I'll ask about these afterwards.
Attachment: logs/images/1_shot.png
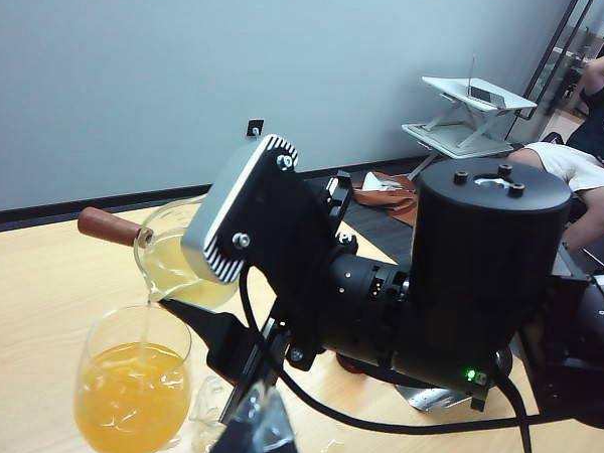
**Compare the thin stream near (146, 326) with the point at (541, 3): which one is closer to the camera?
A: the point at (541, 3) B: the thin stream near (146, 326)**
B

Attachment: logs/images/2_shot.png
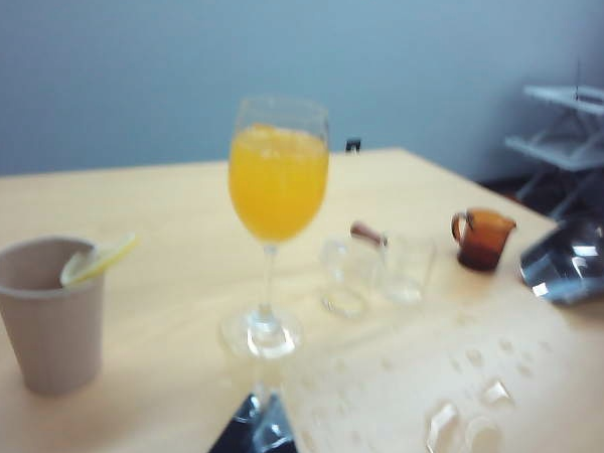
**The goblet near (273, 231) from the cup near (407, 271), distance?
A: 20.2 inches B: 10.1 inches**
B

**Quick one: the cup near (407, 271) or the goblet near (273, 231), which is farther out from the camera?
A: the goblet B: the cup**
B

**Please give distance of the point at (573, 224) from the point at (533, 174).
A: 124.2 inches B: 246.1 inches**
A

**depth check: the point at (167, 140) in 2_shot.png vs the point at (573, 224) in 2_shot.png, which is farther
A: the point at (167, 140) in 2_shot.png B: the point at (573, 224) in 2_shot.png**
A

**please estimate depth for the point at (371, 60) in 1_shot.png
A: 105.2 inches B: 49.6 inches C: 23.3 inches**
A

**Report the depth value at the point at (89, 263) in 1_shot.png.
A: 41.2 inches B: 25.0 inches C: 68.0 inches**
B

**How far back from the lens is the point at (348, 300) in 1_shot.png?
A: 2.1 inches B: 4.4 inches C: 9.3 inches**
C

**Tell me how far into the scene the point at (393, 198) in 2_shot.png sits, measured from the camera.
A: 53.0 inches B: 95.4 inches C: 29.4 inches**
C

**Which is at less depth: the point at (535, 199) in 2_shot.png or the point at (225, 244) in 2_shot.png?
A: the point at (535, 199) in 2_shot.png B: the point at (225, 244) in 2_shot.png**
B

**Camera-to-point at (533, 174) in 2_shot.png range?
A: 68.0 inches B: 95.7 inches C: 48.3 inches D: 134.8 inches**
D

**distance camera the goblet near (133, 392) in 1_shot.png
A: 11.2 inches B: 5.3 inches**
A

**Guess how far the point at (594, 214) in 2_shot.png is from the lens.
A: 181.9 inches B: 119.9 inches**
B

